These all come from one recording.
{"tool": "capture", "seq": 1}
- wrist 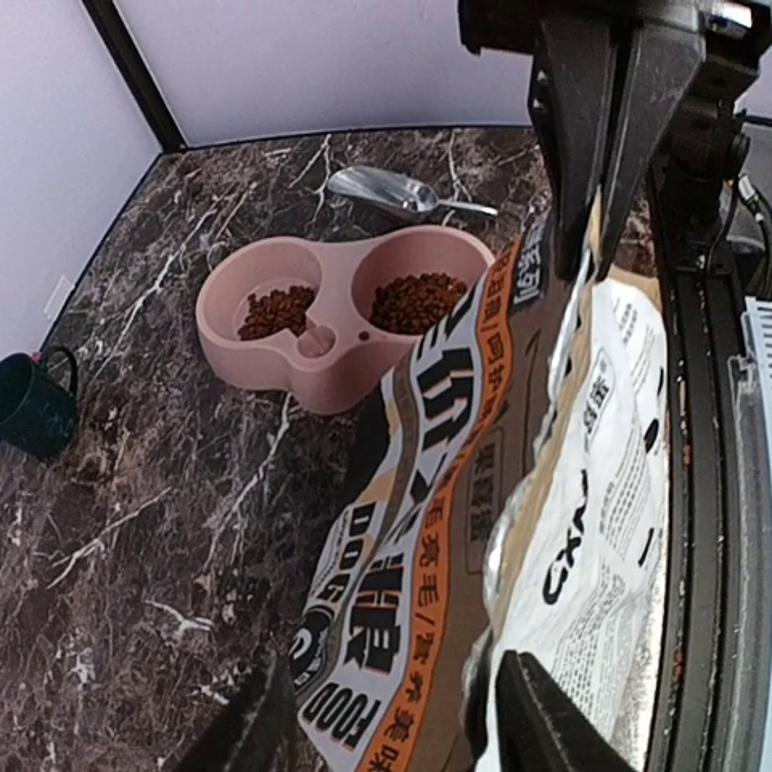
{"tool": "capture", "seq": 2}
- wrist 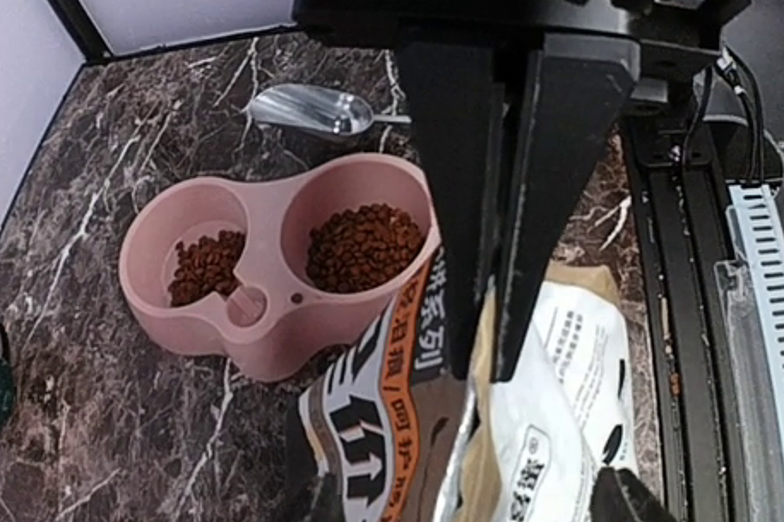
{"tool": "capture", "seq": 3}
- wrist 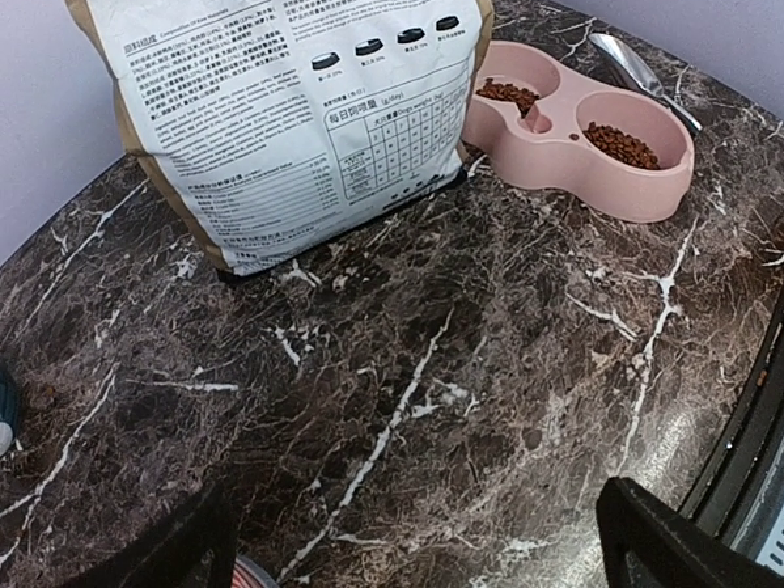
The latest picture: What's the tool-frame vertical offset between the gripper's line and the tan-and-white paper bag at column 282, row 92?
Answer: The up/down offset of the tan-and-white paper bag at column 282, row 92 from the tool axis, in the tool frame, is 3.4 inches up.
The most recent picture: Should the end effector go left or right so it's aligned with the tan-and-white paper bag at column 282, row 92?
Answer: Relative to the end effector, the tan-and-white paper bag at column 282, row 92 falls on the left.
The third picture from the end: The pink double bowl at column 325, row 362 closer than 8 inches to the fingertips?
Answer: no
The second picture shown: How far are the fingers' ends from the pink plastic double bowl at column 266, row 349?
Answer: The Euclidean distance from the gripper fingertips to the pink plastic double bowl at column 266, row 349 is 13.9 inches.
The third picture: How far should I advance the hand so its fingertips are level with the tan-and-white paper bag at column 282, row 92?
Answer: The along-axis distance from the fingertips to the tan-and-white paper bag at column 282, row 92 works out to 8.3 inches.
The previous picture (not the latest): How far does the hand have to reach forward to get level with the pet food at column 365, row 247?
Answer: The axial distance from the jaws to the pet food at column 365, row 247 is 13.3 inches.
